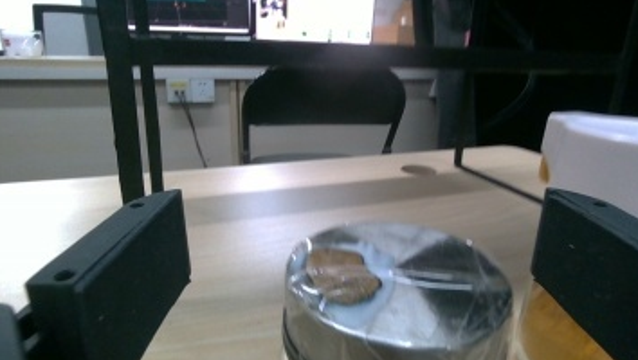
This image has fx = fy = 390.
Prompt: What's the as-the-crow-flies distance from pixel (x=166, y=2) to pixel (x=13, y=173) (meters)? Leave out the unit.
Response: 0.90

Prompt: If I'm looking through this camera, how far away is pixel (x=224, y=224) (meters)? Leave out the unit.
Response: 0.36

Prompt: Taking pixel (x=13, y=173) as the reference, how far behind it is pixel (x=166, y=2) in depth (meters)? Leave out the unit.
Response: 0.37

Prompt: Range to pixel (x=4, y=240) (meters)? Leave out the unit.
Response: 0.36

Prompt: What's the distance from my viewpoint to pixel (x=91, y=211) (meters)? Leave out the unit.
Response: 0.42

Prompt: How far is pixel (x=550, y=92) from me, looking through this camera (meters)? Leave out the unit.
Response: 1.46

